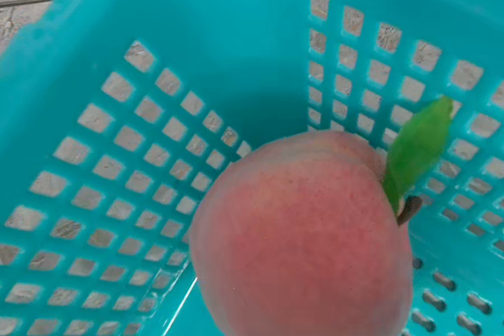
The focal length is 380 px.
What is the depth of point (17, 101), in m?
0.092
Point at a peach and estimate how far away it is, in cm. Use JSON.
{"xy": [301, 247], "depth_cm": 9.9}
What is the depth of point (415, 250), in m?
0.162
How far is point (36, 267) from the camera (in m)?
0.113
